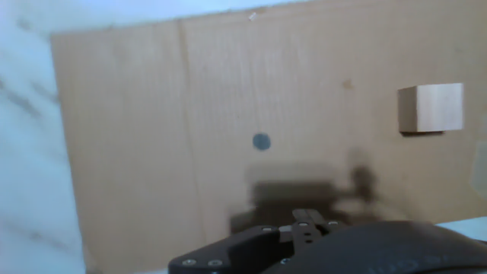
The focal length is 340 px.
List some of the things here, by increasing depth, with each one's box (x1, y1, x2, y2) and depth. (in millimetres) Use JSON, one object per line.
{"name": "wooden block", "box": [398, 83, 463, 132], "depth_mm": 367}
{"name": "brown cardboard sheet", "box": [53, 0, 487, 274], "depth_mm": 414}

